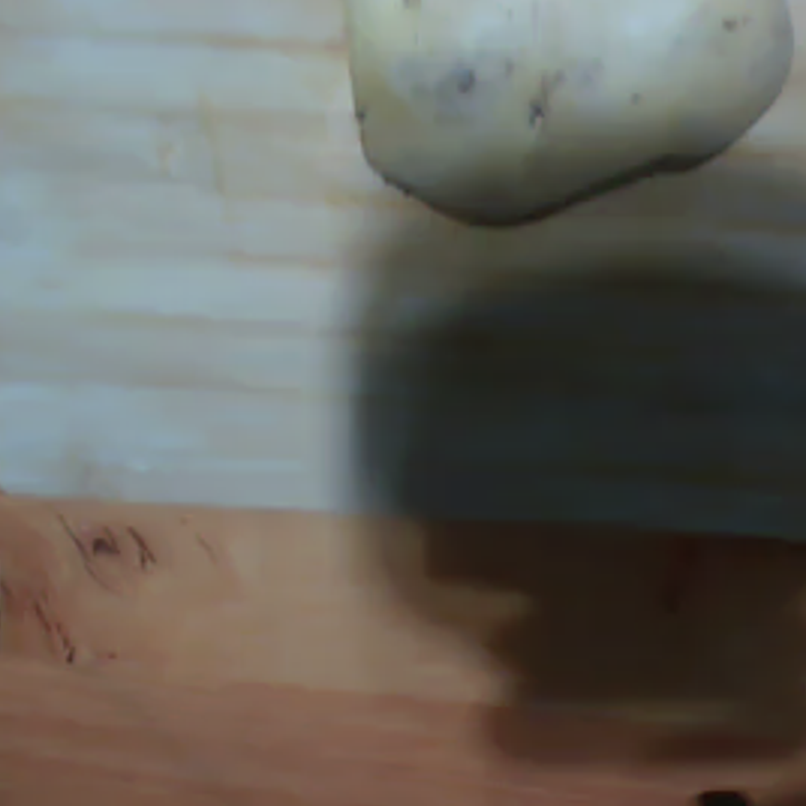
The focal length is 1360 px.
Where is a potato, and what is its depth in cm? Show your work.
Position in the image: (563, 79)
Endpoints: (356, 93), (777, 93)
Apparent span = 777 - 356 = 421 px
Actual span ≈ 9.9 cm
Depth = focal length * actual span / apparent span = 1360 * 9.9 / 421 = 32.0 cm
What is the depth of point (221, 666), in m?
0.438
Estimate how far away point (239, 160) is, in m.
0.370
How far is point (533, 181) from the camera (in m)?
0.322
